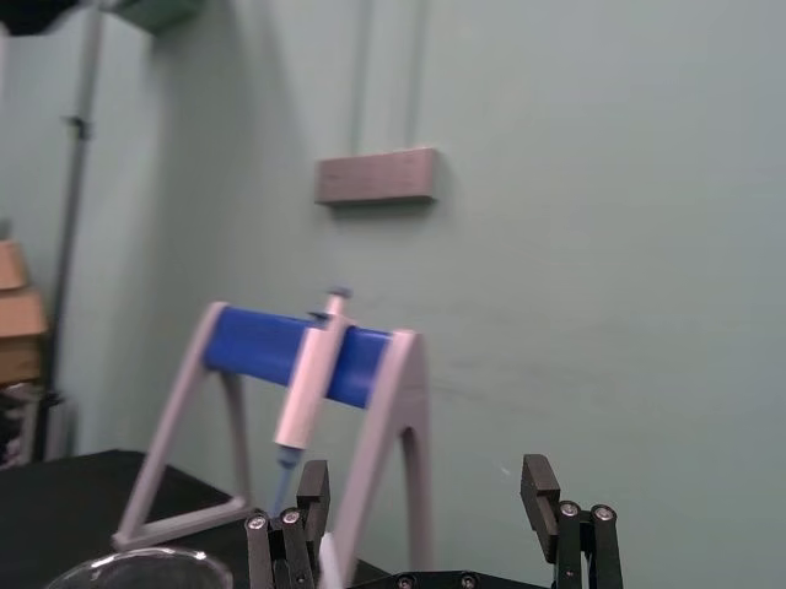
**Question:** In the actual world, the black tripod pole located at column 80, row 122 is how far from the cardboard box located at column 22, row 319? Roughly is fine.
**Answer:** 35 inches

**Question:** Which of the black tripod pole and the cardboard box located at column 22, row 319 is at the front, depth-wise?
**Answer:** the black tripod pole

